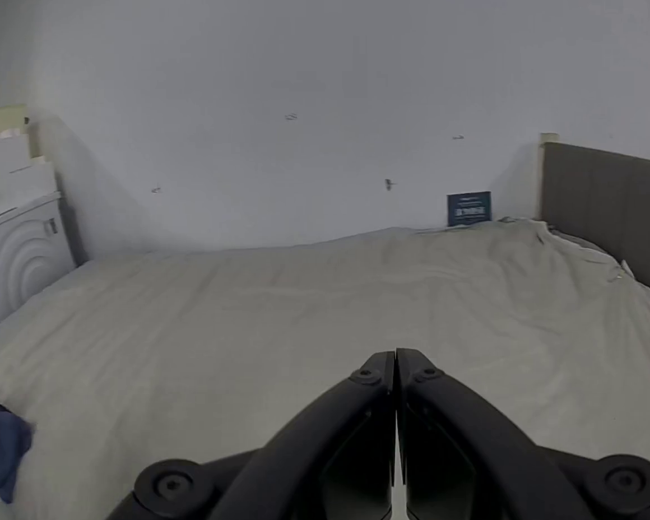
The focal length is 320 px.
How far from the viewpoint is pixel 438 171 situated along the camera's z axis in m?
1.06

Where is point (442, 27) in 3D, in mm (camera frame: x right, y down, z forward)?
(374, -810, 849)

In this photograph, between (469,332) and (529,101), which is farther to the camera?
(529,101)

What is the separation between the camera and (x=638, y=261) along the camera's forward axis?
465 mm

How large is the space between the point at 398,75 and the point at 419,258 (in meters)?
0.64

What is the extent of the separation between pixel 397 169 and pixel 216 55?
2.679 ft

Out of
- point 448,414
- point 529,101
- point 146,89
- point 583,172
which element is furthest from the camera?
point 146,89

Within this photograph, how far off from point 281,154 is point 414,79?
0.55 meters

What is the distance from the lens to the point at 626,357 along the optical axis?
13.63 inches

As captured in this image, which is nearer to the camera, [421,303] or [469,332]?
[469,332]

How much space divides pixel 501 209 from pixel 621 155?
23.26 inches

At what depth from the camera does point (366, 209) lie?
115.6 cm

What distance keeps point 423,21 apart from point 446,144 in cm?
46.2

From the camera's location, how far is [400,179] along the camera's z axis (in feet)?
3.60

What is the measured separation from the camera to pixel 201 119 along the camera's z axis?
1.10 metres

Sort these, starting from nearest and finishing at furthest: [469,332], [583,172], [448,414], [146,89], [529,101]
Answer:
[448,414]
[469,332]
[583,172]
[529,101]
[146,89]

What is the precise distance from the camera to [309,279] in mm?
871

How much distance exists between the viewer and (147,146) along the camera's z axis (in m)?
1.18

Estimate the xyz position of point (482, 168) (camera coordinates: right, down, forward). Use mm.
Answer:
(572, -334, 1035)

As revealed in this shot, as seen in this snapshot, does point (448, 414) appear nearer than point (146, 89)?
Yes

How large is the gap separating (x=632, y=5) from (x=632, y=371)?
1552 millimetres

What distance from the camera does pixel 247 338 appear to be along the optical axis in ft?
2.17

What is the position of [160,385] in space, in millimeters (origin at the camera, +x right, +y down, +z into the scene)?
(-322, 241, 545)
